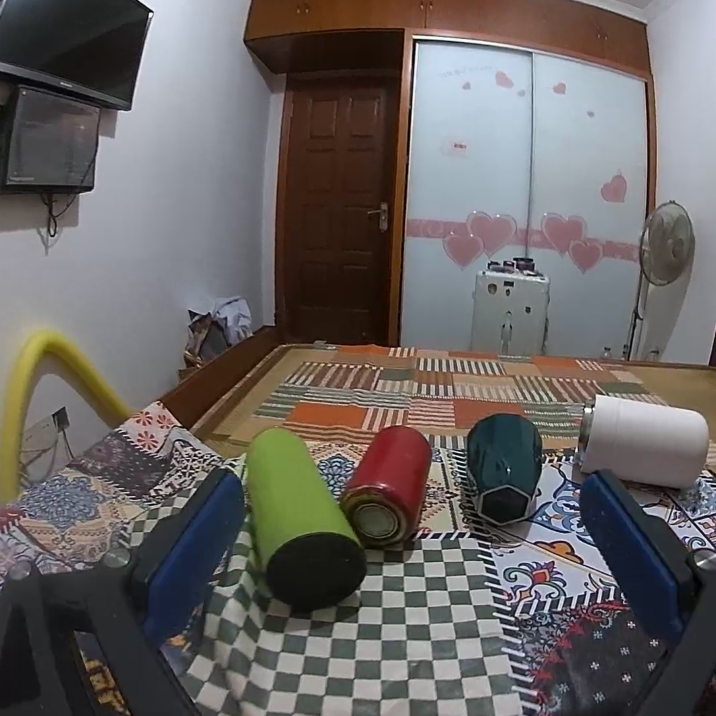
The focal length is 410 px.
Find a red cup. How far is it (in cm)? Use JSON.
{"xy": [388, 489], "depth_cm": 27.2}
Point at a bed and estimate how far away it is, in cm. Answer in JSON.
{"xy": [477, 381], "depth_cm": 120.2}
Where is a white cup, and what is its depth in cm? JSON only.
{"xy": [649, 446], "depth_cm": 33.4}
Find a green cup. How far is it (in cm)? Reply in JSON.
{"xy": [297, 512], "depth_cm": 22.9}
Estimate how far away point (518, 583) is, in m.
0.246
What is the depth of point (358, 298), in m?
2.868
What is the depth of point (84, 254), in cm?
99.4
